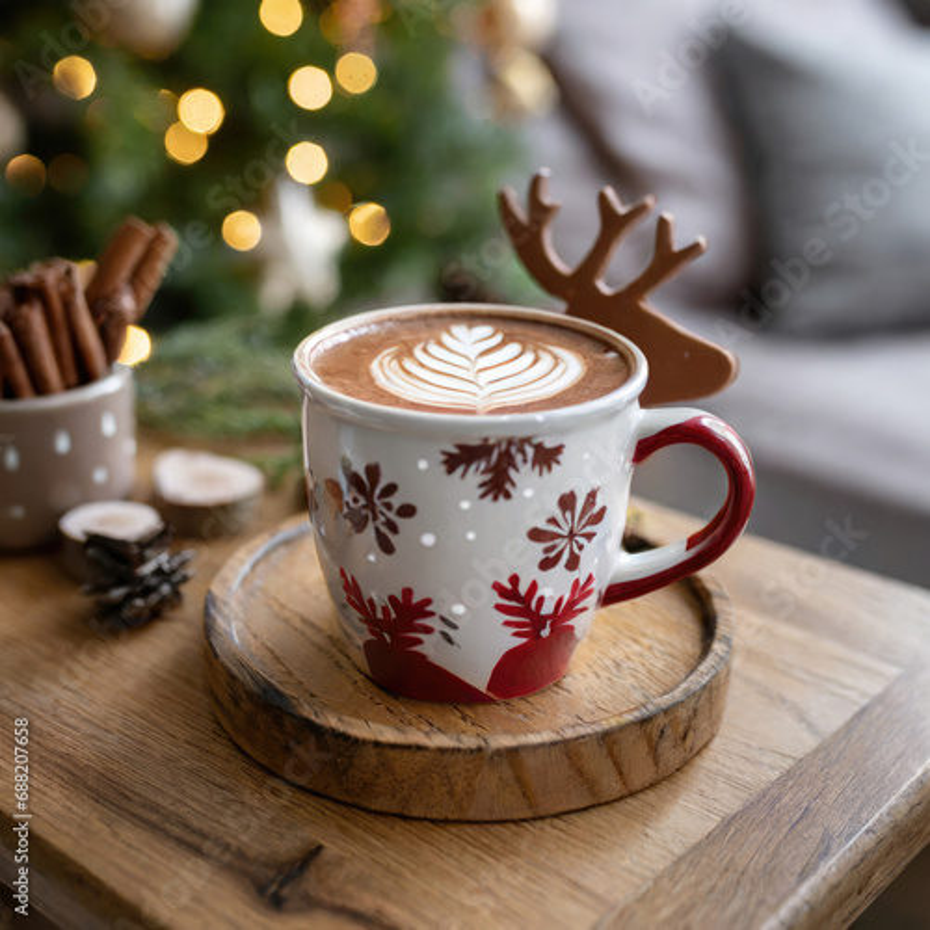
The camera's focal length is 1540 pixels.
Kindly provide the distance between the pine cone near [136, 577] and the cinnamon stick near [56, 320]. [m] Approx. 0.092 m.
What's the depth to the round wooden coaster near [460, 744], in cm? Approx. 39.4 cm.
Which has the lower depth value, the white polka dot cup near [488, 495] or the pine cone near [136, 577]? The white polka dot cup.
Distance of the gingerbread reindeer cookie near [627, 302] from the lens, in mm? Approx. 466 mm.
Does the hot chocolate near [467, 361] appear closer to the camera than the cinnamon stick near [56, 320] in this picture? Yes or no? Yes.
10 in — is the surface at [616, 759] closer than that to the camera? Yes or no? No.
